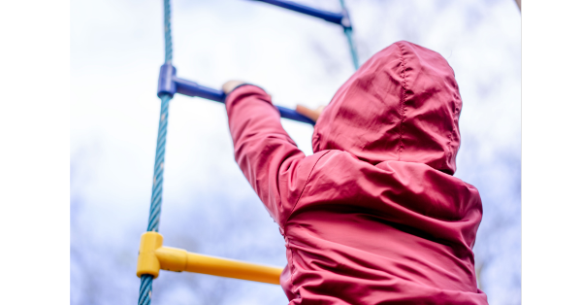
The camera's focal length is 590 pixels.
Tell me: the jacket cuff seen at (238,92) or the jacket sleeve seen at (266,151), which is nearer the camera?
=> Going with the jacket sleeve.
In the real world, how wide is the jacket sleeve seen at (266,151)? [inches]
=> Just about 3.5in.
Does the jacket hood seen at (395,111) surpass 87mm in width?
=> Yes
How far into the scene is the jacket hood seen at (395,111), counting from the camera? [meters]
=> Estimated at 0.775m.
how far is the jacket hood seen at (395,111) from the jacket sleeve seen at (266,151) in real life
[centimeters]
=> Estimated: 20.2cm.
